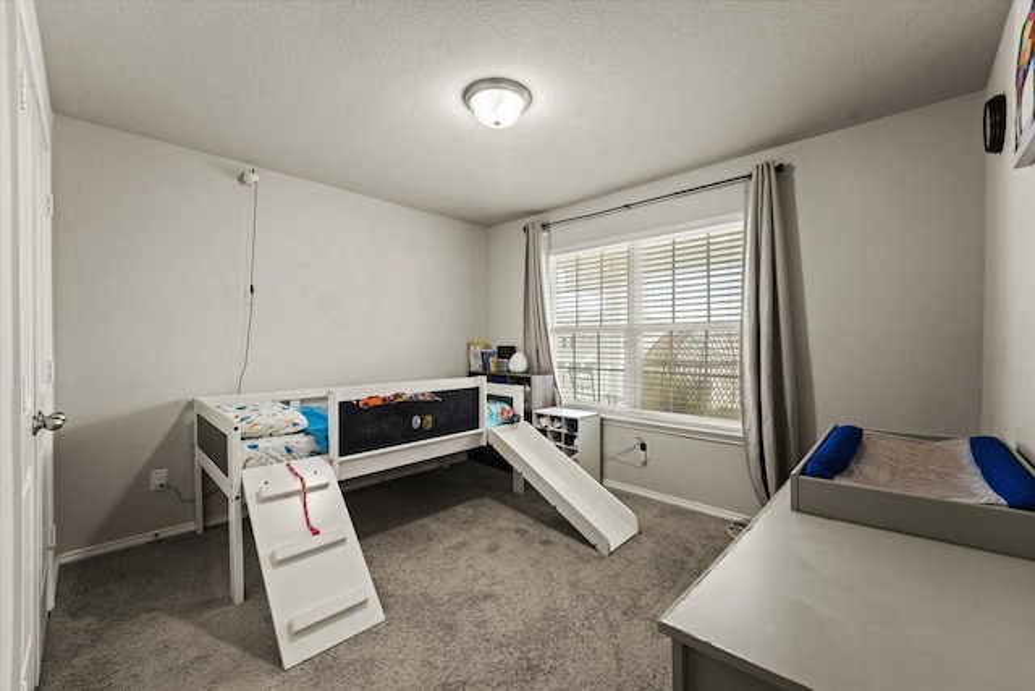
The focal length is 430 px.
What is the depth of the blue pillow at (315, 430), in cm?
242.4
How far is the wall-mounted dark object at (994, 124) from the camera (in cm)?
168.8
